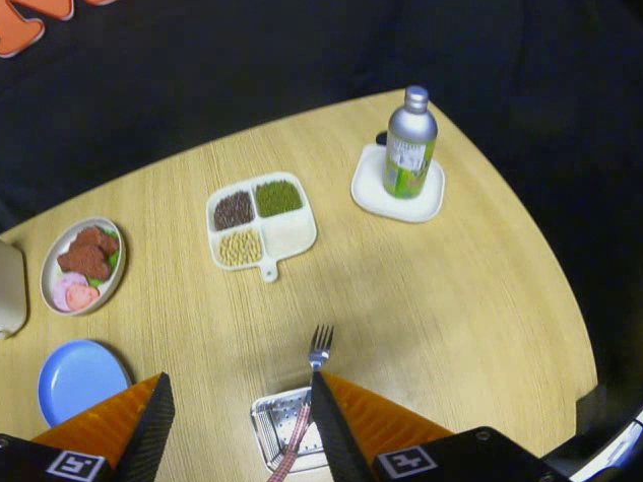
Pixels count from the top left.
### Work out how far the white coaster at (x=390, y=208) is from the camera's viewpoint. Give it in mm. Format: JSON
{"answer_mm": 479}

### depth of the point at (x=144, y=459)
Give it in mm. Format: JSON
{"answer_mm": 75}

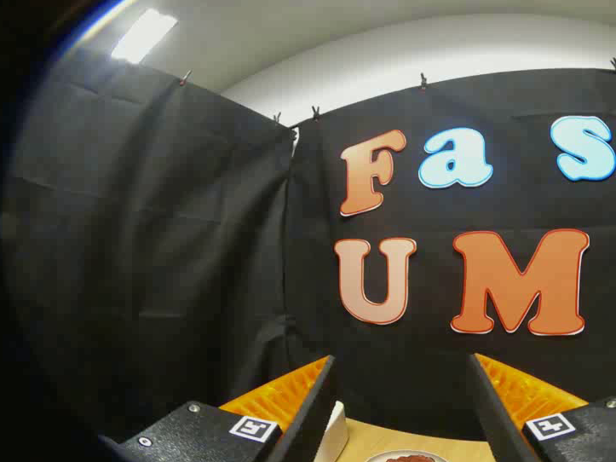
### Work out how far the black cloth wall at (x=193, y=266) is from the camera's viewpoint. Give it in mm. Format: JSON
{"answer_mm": 855}

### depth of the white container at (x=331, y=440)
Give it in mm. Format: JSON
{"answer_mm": 419}

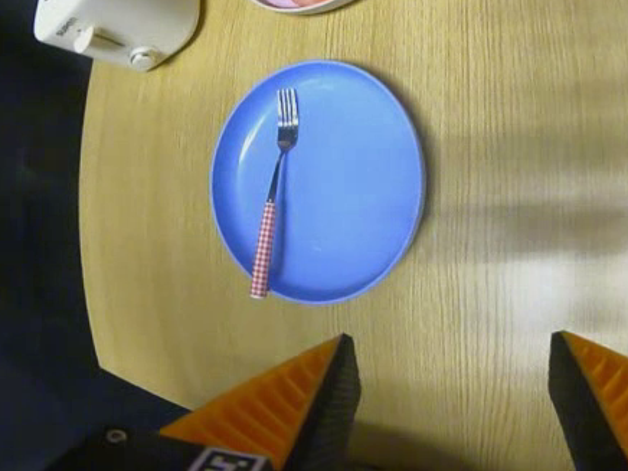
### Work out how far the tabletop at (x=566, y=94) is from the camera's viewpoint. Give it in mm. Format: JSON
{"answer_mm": 278}

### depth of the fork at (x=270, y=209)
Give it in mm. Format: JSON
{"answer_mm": 389}

